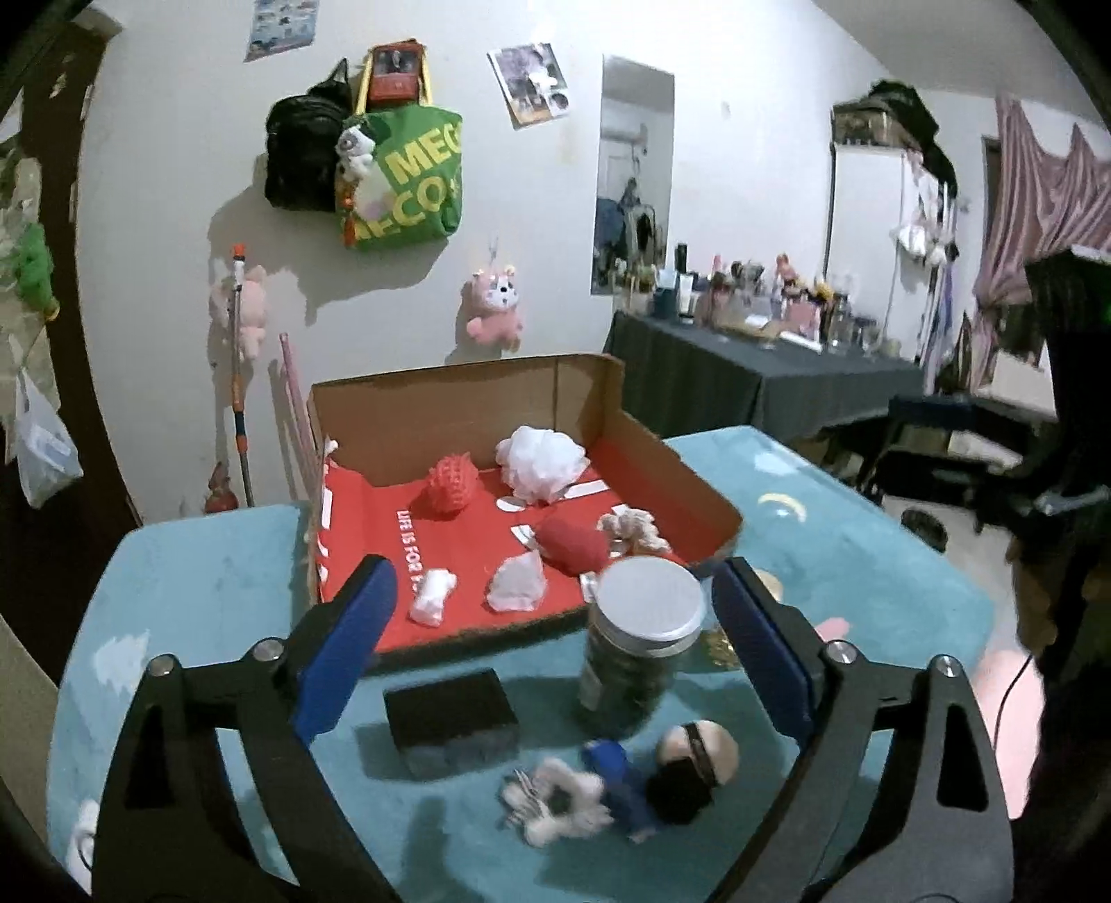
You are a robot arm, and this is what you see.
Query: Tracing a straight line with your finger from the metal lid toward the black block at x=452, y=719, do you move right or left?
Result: Left.
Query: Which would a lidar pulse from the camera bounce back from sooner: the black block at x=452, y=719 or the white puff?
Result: The black block.
